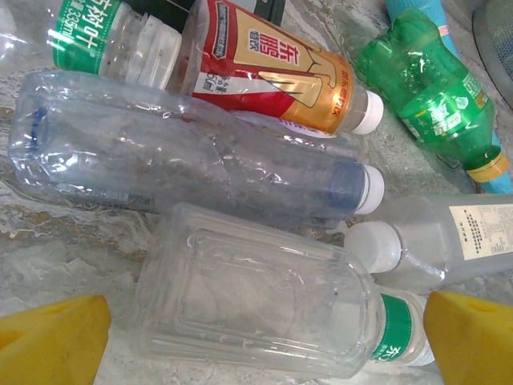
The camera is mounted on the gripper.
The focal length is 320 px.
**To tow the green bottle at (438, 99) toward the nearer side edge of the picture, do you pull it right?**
yes

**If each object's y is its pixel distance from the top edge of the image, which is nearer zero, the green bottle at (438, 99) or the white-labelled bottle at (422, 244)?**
the green bottle

